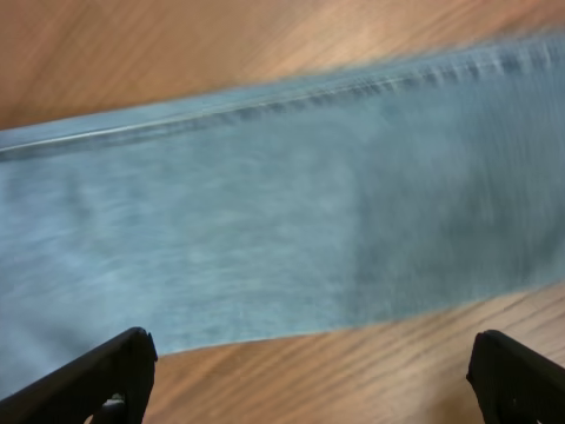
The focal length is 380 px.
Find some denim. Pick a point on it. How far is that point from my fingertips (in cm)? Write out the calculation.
Where the fingertips would meet: pixel (311, 350), depth: about 9.5 cm
Denim: pixel (351, 198), depth: about 26.0 cm
Ahead = object depth - fingertip depth = 26.0 - 9.5 = 16.5 cm
Right of the fingertips: about 2.7 cm
Down from the fingertips: about -4.3 cm
Straight-line distance = sqrt(ahead^2 + right^2 + down^2) = sqrt(16.5^2 + 2.7^2 + (-4.3)^2) = 17.3 cm
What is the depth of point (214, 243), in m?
0.292
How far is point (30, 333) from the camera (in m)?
0.353
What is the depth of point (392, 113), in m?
0.242
